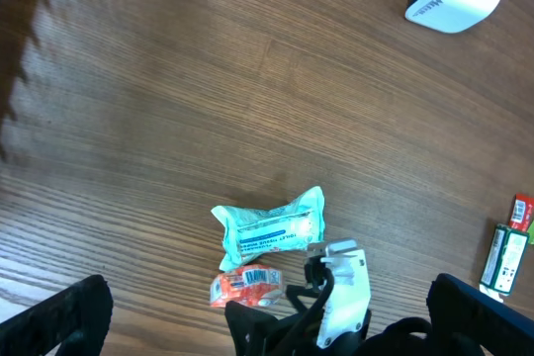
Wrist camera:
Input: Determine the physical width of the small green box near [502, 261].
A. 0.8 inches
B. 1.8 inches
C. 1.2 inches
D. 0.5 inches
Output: B. 1.8 inches
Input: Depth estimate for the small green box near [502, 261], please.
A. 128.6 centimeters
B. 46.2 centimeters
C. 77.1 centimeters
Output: B. 46.2 centimeters
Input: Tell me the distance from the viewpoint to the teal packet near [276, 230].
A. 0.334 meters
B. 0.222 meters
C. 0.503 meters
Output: A. 0.334 meters
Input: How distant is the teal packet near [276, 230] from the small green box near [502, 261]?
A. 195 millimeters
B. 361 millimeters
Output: B. 361 millimeters
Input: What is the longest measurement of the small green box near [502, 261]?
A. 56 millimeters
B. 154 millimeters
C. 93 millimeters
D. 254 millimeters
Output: C. 93 millimeters
